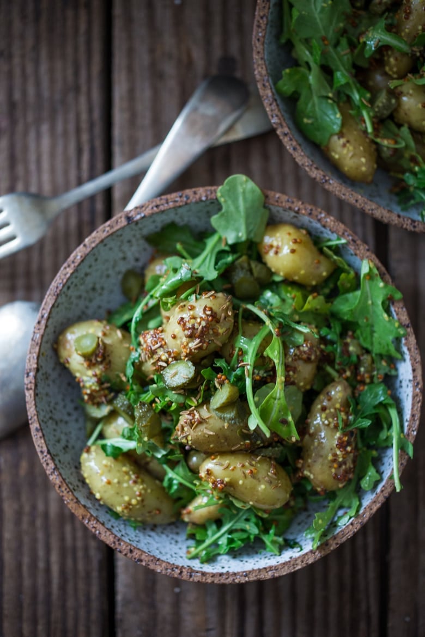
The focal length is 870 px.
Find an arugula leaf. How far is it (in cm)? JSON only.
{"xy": [275, 398], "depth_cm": 37.7}
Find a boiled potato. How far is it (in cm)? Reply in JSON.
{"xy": [329, 440], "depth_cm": 39.5}
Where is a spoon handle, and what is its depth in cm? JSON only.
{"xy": [194, 132], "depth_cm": 45.7}
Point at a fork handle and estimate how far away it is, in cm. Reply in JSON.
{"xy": [104, 182], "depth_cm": 46.5}
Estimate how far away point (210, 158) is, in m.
0.476
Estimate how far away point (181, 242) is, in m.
0.430
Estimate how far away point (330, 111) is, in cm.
41.7
